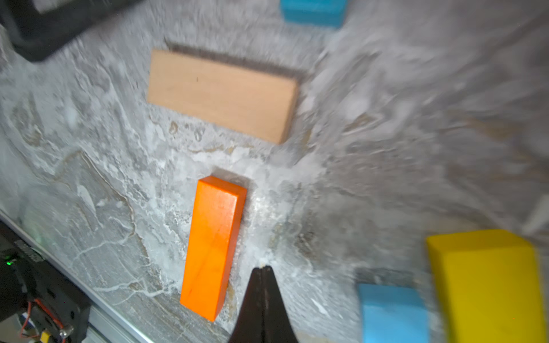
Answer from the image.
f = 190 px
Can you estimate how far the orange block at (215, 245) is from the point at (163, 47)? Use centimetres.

12.4 centimetres

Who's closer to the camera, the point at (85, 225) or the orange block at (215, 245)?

the orange block at (215, 245)

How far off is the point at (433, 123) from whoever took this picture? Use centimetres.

8.8 centimetres

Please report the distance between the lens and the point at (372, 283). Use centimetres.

10.7 centimetres

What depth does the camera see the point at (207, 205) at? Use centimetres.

11.6 centimetres

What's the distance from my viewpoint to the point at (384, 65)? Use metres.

0.091 metres

